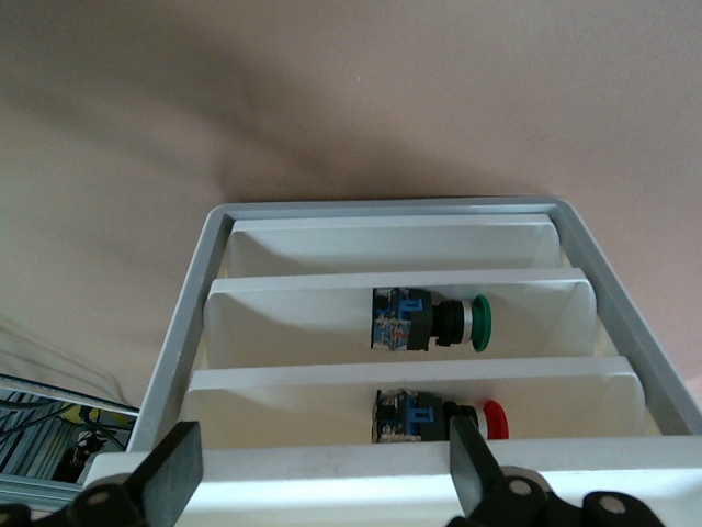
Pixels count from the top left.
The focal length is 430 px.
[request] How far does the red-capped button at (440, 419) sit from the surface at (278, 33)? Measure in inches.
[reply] 9.7in
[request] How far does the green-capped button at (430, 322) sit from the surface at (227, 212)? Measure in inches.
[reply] 7.0in
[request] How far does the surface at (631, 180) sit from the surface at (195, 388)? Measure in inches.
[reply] 13.5in
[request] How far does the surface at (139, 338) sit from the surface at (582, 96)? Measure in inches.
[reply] 19.3in
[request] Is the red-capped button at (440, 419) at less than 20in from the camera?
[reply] Yep
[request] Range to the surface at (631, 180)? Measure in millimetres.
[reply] 327mm
